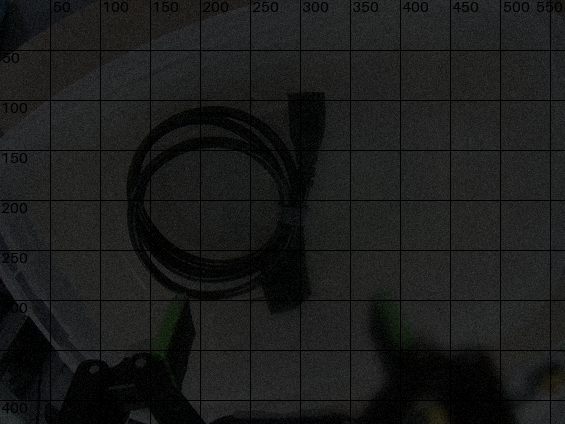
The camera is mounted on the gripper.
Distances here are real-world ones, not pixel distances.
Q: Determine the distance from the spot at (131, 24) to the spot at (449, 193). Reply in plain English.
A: roughly 278 mm
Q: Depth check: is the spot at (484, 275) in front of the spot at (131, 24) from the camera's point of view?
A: No
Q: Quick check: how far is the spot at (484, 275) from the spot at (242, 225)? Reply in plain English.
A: About 193 mm.
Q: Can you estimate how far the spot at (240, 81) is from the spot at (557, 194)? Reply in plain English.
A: ~210 mm
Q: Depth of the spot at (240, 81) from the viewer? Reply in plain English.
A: Close to 187 mm.
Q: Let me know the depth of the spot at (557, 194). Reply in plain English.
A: It's about 142 mm away.
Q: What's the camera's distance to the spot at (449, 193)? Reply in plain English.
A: Depth: 244 mm.
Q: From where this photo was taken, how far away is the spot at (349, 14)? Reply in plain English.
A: 165 mm from the camera.
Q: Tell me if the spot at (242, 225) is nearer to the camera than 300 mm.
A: Yes
